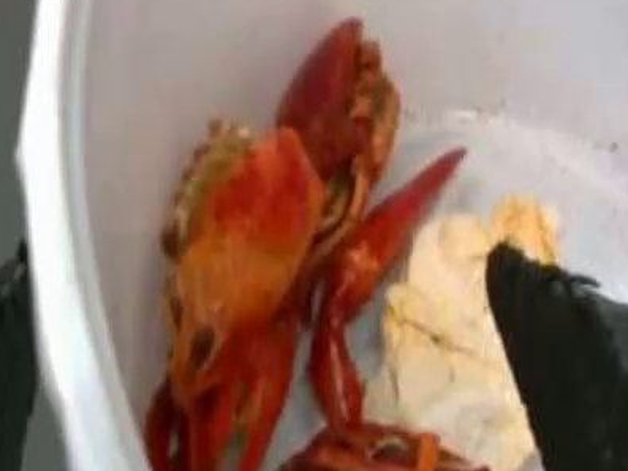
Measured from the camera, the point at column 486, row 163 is 23.3 centimetres away.
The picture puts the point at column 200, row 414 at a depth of 15.3 centimetres.
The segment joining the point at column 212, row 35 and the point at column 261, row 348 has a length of 5.4 centimetres.
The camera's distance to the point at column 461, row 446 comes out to 17.7 centimetres.
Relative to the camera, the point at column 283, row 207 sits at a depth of 16.8 centimetres.
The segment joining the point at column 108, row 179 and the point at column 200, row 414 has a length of 4.1 centimetres.
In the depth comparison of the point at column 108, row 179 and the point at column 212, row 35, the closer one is the point at column 108, row 179.
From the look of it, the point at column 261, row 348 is 16.4 centimetres from the camera.
